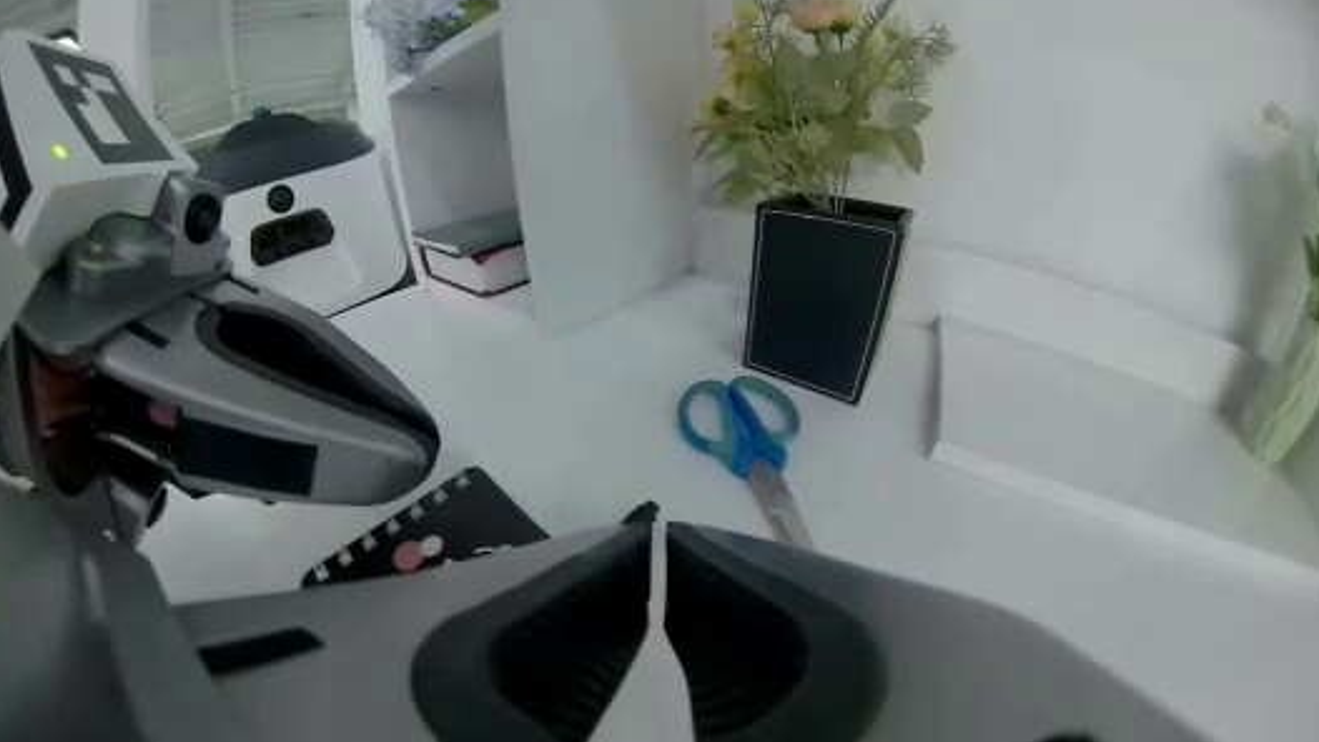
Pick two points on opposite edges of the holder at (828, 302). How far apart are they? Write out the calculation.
Physical size ≈ 8.7 cm
Edge pixels: (750, 275), (889, 309)
Apparent size = √((889 - 750)² + (309 - 275)²) = 143 px
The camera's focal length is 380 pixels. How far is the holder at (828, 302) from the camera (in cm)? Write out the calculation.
Distance from the camera = focal length × physical size / apparent size = 380 × 8.7 / 143 = 23.1 cm
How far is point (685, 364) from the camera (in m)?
0.282
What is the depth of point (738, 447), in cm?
19.4
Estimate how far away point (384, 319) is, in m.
0.362
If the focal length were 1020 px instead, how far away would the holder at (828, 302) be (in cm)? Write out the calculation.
Distance from the camera = focal length × physical size / apparent size = 1020 × 8.7 / 143 = 62.1 cm
